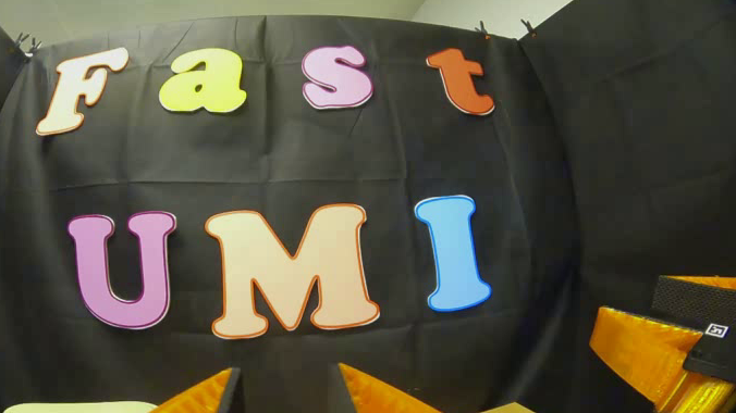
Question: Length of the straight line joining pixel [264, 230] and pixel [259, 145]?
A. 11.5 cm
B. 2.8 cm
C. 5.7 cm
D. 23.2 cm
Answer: D

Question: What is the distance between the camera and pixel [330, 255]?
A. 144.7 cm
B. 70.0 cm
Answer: B

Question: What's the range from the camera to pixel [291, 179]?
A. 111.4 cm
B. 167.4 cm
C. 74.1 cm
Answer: C

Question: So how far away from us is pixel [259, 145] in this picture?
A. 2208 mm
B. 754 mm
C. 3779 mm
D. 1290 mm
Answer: B

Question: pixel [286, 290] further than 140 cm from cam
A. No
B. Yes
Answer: A

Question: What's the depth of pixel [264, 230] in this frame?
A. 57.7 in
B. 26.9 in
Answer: B

